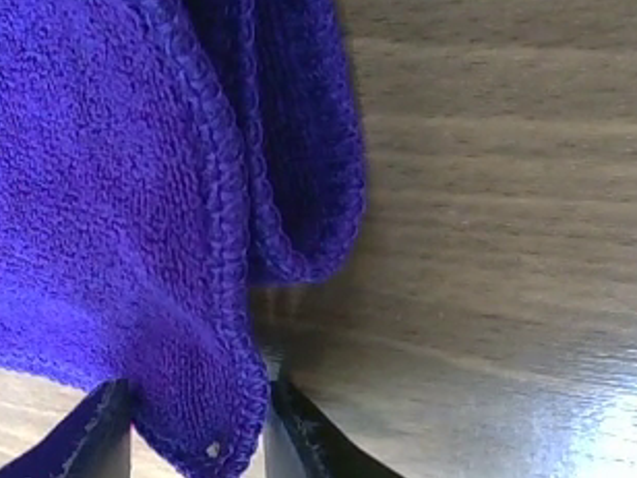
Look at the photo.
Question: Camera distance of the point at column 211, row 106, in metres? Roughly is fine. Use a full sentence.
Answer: In this image, the depth of the point at column 211, row 106 is roughly 0.11 metres.

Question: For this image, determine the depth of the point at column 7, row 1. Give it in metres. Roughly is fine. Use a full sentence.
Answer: The estimated depth of the point at column 7, row 1 from the camera is 0.12 metres.

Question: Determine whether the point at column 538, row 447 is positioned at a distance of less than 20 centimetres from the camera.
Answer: yes

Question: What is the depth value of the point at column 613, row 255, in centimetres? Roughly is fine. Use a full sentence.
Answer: Along the camera's viewing axis, the point at column 613, row 255 is 11 centimetres out.

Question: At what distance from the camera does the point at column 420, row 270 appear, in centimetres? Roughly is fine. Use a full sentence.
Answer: Seen from the camera, the point at column 420, row 270 lies at a depth of 12 centimetres.

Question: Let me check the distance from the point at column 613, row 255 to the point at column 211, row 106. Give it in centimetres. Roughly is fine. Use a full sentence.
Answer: The 3D distance between the point at column 613, row 255 and the point at column 211, row 106 comes to 6 centimetres.

